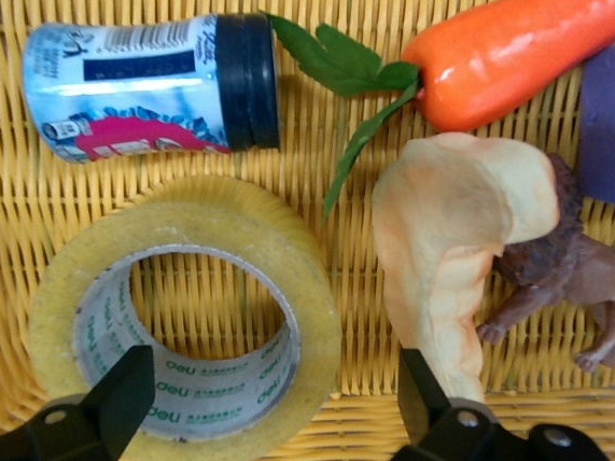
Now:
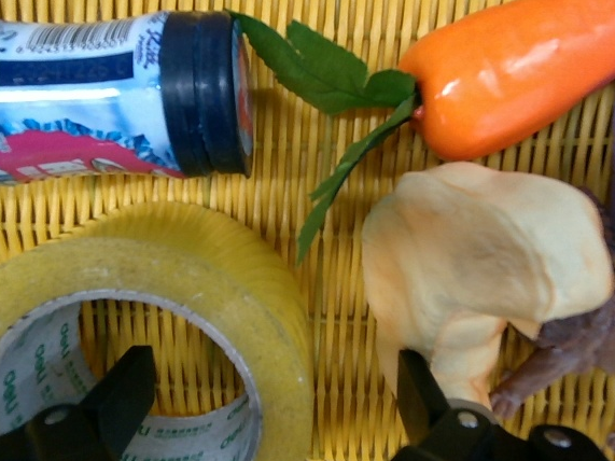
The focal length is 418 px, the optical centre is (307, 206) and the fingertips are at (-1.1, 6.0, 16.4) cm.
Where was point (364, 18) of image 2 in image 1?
[372, 13]
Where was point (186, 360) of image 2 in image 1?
[223, 312]
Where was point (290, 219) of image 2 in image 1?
[310, 187]
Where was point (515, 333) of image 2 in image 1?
[499, 277]
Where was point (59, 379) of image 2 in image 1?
[120, 328]
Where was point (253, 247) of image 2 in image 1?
[283, 210]
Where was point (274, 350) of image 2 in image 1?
[310, 289]
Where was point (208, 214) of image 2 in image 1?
[240, 185]
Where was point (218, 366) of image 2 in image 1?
[249, 316]
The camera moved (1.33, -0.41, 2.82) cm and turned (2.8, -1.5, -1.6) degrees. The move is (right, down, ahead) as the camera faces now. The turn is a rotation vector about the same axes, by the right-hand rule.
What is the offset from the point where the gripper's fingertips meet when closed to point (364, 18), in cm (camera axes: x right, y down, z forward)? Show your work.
In image 1: (372, 13)
Lens distortion: small
With the camera's turn undone = (372, 13) rotated by (-2.8, 1.5, 1.6) degrees = (387, 38)
Shift in x = 387 - 364 = 23 px
Pixels from centre = 387 - 307 = 80 px
Depth = (focal length × move right - pixels from centre × move ahead) / shift = (418 × 1.33 - 80 × 2.82) / 23 = (555.94 - 225.6) / 23 = 330.34 / 23 = 14.4 cm
Right of the camera = (x - centre x) × depth / focal length = (364 - 307) × 14.4 / 418 = 2.0 cm
Down from the camera = (y - centre y) × depth / focal length = (18 - 206) × 14.4 / 418 = -6.5 cm
Offset = (right, down, depth) - fingertips = (2.0, -6.5, 14.4) - (-1.1, 6.0, 16.4) = (3.1, -12.5, -2.0) cm
If I closed now, would that point be between the fingertips? no
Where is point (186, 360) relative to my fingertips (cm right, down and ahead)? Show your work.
In image 1: (223, 312)
Lens distortion: small
With the camera's turn undone = (223, 312) rotated by (-2.8, 1.5, 1.6) degrees = (230, 331)
Shift in x = 230 - 186 = 44 px
Pixels from centre = 230 - 307 = -77 px
Depth = (focal length × move right - pixels from centre × move ahead) / shift = (418 × 1.33 - (-77) × 2.82) / 44 = (555.94 - (-217.14)) / 44 = 773.08 / 44 = 17.6 cm
Right of the camera = (x - centre x) × depth / focal length = (186 - 307) × 17.6 / 418 = -5.1 cm
Down from the camera = (y - centre y) × depth / focal length = (360 - 206) × 17.6 / 418 = 6.5 cm
Offset = (right, down, depth) - fingertips = (-5.1, 6.5, 17.6) - (-1.1, 6.0, 16.4) = (-4.0, 0.5, 1.2) cm
If I closed now, would that point be between the fingertips? maybe
